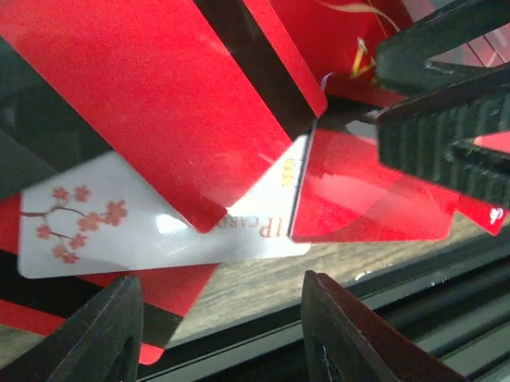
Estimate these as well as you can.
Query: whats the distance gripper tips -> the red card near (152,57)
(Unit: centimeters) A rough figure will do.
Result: 6 cm
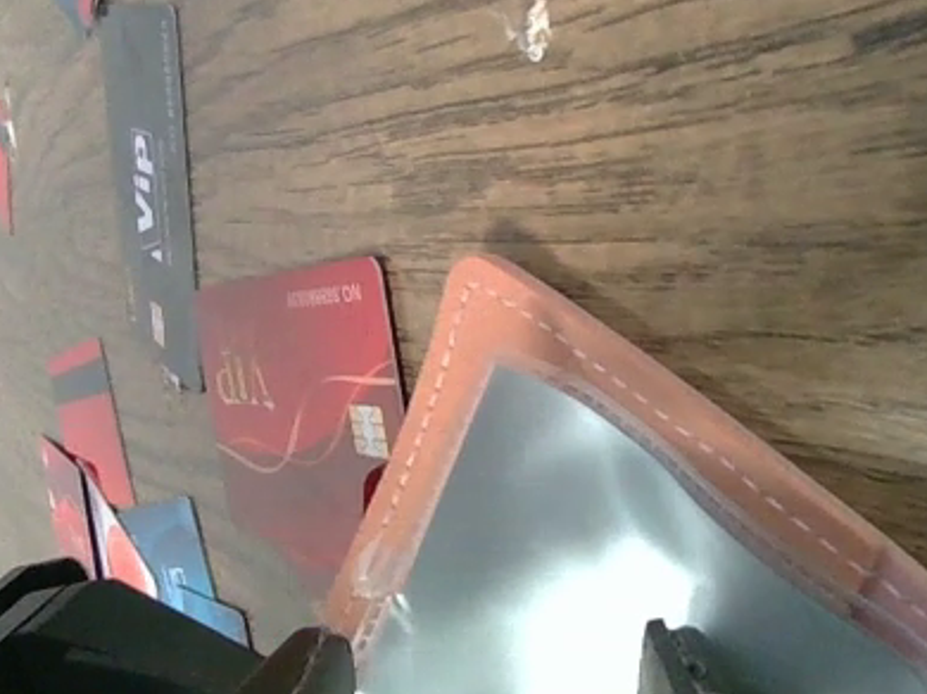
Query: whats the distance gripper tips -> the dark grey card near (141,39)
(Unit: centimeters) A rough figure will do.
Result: 17 cm
